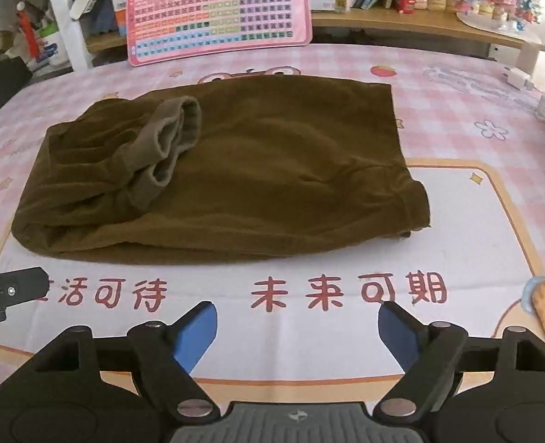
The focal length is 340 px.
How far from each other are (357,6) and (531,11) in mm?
344

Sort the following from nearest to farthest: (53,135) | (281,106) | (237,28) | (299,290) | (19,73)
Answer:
(299,290) → (53,135) → (281,106) → (237,28) → (19,73)

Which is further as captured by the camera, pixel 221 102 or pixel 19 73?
pixel 19 73

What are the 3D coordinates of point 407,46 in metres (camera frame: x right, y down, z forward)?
(0.245, -0.326, 0.548)

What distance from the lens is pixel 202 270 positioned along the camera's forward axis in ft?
0.802

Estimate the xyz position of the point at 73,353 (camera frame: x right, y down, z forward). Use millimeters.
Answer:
(-52, 33, 74)

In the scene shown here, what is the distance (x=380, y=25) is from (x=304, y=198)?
0.431m

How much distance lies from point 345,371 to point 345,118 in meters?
0.232

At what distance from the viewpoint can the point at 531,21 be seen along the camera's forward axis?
43.6cm

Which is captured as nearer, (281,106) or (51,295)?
(51,295)

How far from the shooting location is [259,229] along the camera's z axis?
0.249 metres

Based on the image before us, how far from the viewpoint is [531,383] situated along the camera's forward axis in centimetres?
5.0

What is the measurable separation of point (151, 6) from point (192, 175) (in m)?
0.402

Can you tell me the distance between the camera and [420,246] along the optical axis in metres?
0.240

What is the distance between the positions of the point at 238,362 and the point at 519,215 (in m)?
0.260

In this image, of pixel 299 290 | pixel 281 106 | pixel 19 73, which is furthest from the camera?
pixel 19 73

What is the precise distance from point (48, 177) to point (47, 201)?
0.073 feet

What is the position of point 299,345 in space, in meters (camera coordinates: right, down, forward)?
(0.016, 0.075, 0.201)

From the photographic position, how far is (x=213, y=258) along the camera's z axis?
9.82 inches

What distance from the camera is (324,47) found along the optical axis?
49.9cm

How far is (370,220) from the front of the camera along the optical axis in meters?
0.230

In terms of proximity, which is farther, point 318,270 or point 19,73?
point 19,73

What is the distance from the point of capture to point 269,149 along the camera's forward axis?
0.309 metres
